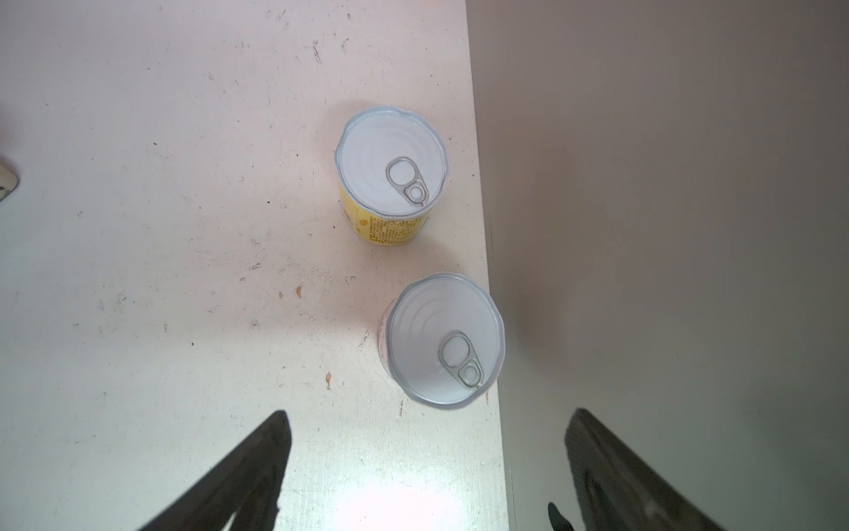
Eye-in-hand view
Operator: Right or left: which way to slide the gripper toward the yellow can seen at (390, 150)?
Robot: Left, no doubt.
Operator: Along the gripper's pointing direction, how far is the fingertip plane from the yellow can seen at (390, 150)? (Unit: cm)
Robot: About 14.3 centimeters.
